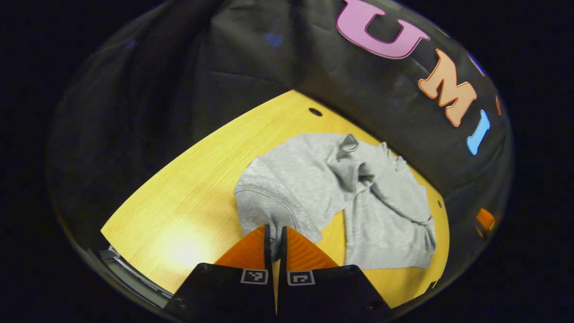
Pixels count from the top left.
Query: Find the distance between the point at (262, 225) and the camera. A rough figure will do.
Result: 0.14 metres
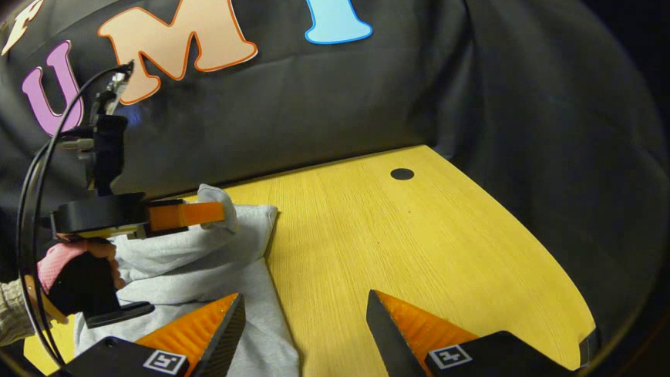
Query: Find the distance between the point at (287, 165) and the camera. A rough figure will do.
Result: 0.62 metres
